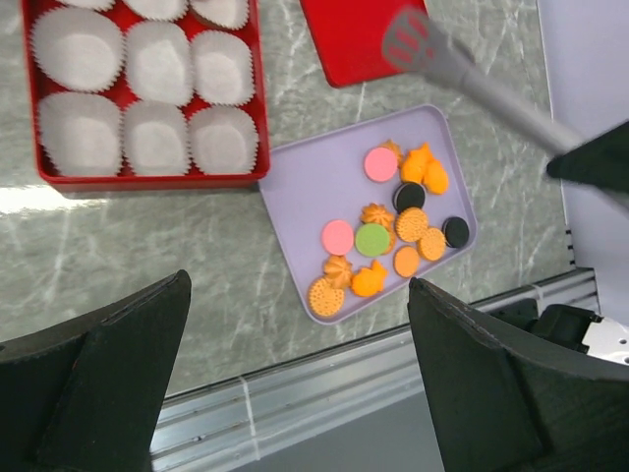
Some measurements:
Question: Of two statements, 'the small orange cookie at pixel (411, 223) is left of the centre' and 'the small orange cookie at pixel (411, 223) is right of the centre', which is false, the first or the second?
Answer: the first

Question: Suppose the image were accidentally flipped top-to-bottom. On which side of centre would the red box at pixel (121, 15) then be, right or left?
Answer: left

